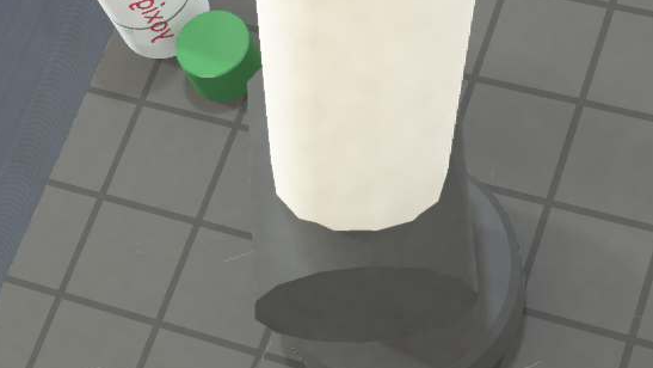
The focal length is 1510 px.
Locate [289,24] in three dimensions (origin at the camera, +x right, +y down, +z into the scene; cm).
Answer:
(-1.1, -4.6, 43.8)

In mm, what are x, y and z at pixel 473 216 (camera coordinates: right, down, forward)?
(67, 15, 692)

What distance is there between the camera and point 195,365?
0.73 m

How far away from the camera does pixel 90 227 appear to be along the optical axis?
0.77 metres

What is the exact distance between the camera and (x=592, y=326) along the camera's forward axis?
0.70 m

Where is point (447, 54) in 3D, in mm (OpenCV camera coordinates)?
(37, -40, 461)

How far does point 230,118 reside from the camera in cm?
77.9

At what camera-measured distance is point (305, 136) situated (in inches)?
19.77

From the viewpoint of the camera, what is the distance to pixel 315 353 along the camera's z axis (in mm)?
682

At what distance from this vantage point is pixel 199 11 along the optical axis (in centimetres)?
79.1

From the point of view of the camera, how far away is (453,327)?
673mm

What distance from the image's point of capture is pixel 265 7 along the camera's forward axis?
450 millimetres
